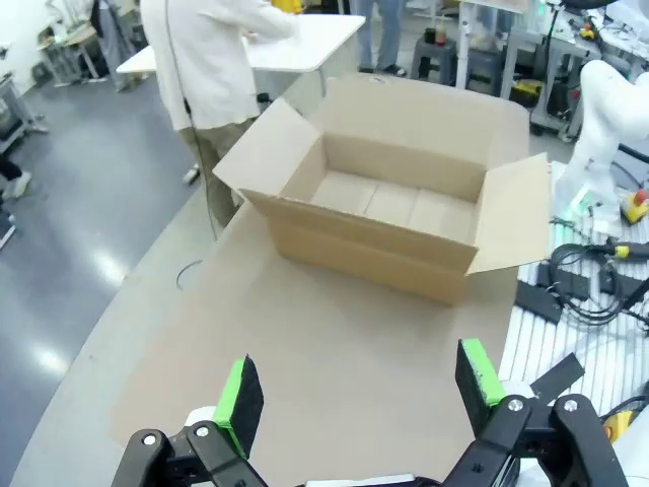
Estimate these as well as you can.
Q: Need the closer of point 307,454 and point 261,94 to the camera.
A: point 307,454
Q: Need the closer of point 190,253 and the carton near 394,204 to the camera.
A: the carton near 394,204
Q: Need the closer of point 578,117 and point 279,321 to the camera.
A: point 279,321
